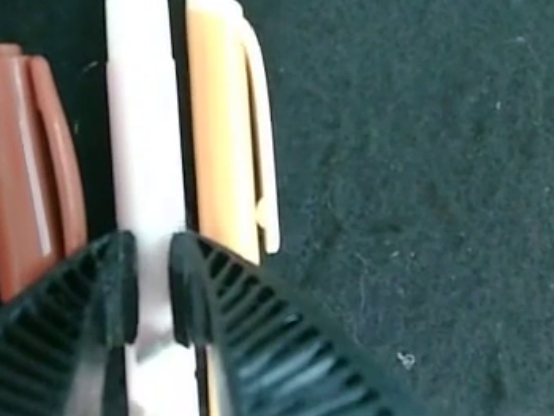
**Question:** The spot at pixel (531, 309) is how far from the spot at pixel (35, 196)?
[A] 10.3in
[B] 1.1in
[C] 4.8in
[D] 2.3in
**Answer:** C

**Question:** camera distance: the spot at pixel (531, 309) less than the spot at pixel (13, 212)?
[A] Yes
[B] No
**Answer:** B

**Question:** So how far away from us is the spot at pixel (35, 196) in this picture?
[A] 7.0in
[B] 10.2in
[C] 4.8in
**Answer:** C

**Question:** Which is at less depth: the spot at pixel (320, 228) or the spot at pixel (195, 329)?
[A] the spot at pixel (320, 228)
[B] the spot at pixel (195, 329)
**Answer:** B

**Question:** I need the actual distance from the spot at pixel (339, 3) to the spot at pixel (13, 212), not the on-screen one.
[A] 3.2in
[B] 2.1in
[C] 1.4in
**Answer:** A

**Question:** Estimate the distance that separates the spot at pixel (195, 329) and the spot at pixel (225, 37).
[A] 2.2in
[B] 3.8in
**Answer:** A

